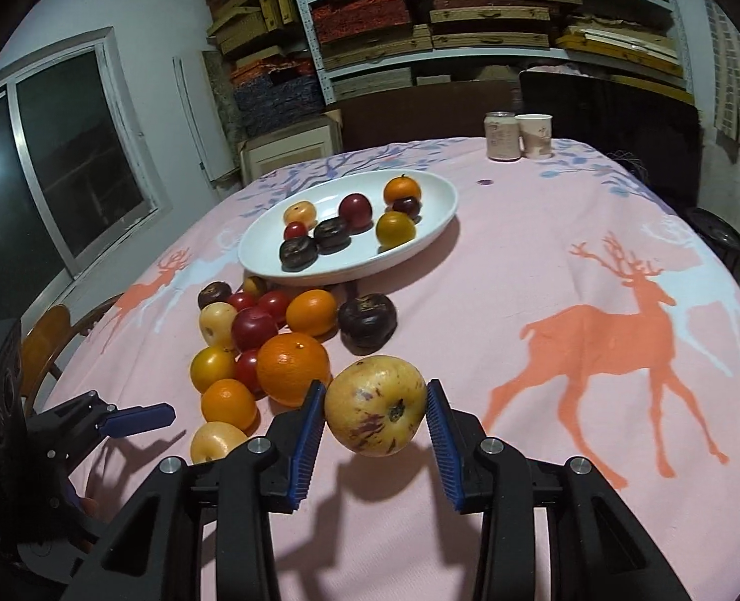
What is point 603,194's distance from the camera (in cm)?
30.4

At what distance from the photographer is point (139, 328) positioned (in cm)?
31.7

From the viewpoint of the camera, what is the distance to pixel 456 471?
69 mm

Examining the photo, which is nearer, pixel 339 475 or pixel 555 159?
pixel 339 475

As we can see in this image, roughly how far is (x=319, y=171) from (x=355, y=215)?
39.6 centimetres

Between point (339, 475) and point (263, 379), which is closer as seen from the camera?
point (339, 475)

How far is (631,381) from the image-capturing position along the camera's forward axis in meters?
0.134

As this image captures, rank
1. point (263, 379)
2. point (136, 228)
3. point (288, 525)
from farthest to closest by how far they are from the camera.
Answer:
point (136, 228) → point (263, 379) → point (288, 525)

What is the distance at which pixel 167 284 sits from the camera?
392 mm

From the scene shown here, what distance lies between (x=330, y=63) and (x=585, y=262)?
152.6cm

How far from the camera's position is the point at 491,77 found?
41.87 inches

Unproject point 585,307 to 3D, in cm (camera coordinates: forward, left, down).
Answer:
(18.6, -15.9, 0.4)

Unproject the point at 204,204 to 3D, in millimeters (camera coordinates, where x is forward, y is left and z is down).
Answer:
(1445, 908, -531)

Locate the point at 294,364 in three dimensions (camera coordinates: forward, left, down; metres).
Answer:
(0.171, 0.044, 0.036)

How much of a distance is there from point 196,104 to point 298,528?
1873 mm

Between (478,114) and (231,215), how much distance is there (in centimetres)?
117.0

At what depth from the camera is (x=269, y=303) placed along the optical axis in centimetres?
24.9

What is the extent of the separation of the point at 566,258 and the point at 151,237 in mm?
1581

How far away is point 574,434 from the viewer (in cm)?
12.6

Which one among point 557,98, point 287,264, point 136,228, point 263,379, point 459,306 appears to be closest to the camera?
point 263,379

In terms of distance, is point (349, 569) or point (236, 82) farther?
point (236, 82)

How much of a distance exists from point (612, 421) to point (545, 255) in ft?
0.546

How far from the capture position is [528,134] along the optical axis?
44.5 cm
